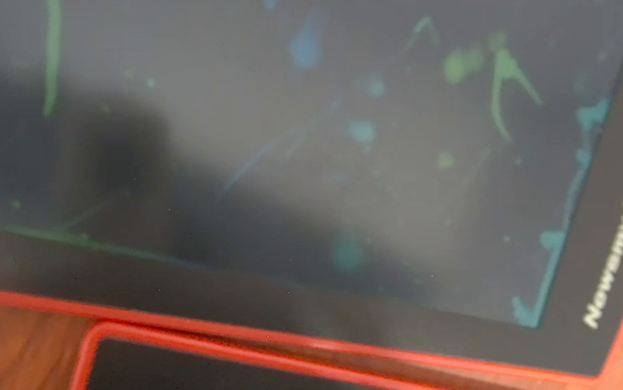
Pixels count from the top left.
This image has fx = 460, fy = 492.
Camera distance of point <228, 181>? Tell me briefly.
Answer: Roughly 8.6 cm from the viewpoint.
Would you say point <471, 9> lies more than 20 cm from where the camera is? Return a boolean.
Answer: false
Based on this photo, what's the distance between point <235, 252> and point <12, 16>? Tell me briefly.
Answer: About 5.0 cm apart.
